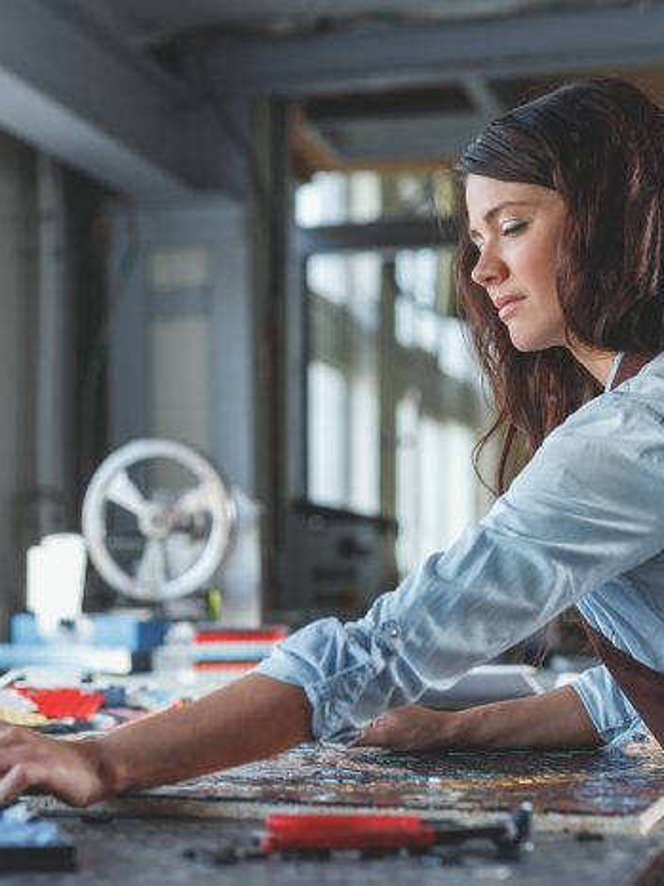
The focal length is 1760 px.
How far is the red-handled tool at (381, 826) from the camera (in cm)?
98.2
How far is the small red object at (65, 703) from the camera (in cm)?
187.2
